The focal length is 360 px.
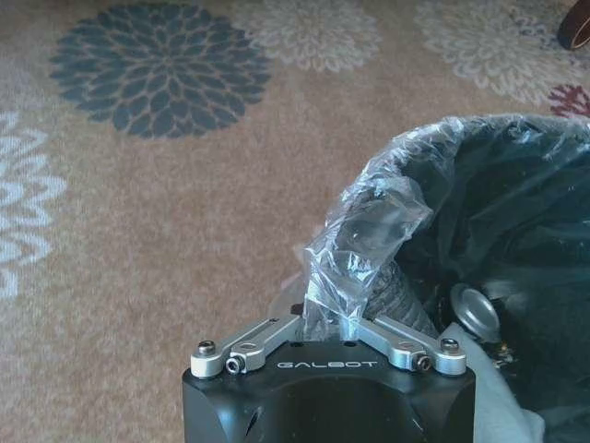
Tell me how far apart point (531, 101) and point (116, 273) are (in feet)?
2.97

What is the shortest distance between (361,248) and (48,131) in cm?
57.8

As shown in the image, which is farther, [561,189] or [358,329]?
[561,189]

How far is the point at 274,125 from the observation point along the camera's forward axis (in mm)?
635

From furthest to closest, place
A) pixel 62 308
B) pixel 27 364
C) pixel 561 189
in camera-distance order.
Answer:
pixel 62 308, pixel 27 364, pixel 561 189

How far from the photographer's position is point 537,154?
204 millimetres

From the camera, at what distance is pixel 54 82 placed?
0.59 m

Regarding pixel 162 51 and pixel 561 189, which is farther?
pixel 162 51

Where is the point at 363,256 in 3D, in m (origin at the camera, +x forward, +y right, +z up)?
(0.160, 0.029, -0.013)

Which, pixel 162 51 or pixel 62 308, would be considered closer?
pixel 62 308

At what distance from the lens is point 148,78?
634 millimetres

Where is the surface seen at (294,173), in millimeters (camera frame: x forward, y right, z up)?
(591, -4, 88)

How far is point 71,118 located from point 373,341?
61.1 cm

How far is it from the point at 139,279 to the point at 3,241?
0.18 metres

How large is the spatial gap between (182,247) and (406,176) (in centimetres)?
37.8

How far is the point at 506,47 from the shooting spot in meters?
0.91

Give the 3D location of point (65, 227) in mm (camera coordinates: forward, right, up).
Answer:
(476, -306, -1)

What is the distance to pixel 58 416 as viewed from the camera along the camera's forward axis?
14.80 inches

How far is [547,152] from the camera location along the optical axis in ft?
0.66

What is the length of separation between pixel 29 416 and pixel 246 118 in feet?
1.64

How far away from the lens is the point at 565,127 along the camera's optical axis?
0.20 m

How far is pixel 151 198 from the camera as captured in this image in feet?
1.71

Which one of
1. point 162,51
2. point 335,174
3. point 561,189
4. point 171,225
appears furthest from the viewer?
point 162,51
